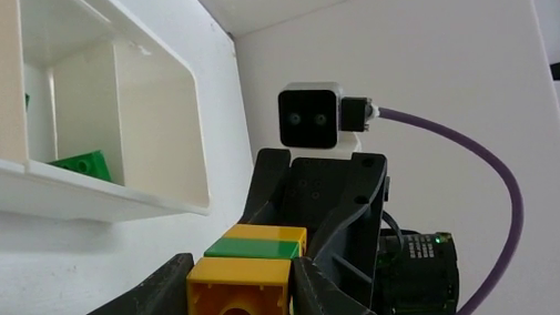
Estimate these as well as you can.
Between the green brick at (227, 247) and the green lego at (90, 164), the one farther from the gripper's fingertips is the green lego.
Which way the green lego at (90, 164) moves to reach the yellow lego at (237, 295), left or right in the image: right.
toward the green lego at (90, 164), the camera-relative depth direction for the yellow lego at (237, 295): farther
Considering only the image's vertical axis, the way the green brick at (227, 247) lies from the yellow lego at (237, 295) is up.
